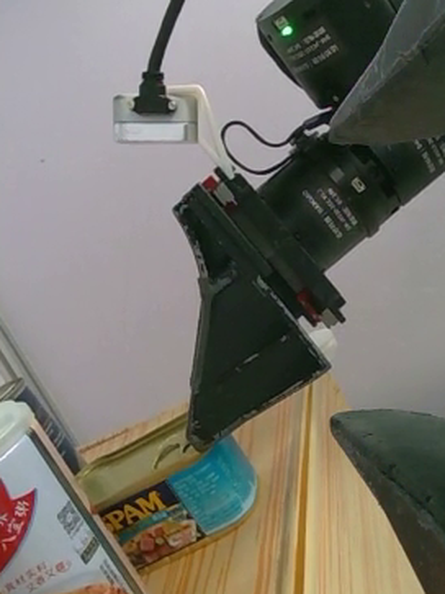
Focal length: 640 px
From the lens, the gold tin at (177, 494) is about 33.0 centimeters away.
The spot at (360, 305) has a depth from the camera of 89.3 centimeters.
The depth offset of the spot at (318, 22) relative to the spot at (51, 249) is -64.5 centimeters.
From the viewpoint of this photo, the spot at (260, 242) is 28.8 centimeters away.
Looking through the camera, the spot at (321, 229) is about 30.5 centimeters away.
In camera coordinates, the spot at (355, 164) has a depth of 30.2 centimeters.
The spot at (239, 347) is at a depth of 29.7 centimeters.
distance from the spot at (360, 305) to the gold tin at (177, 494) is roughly 61.0 centimeters
